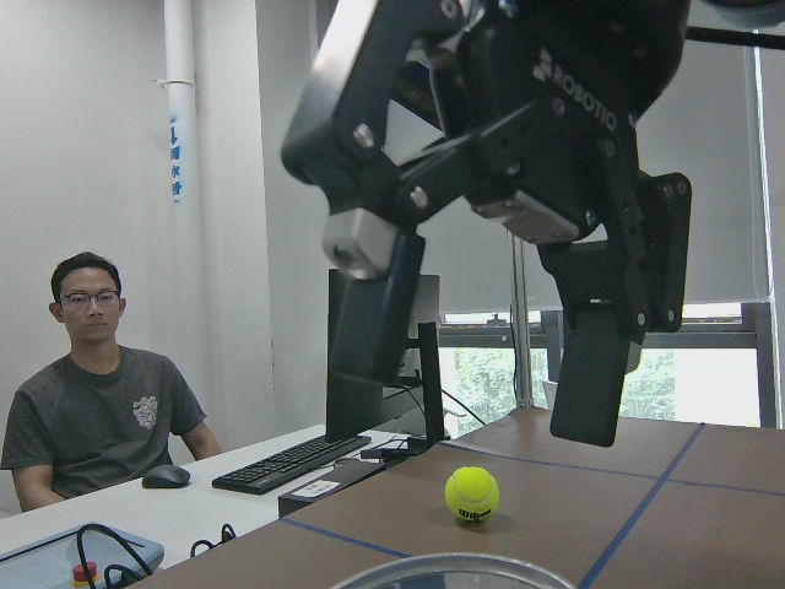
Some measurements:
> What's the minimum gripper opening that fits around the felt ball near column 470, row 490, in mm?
68 mm
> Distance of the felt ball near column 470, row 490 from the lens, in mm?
709 mm
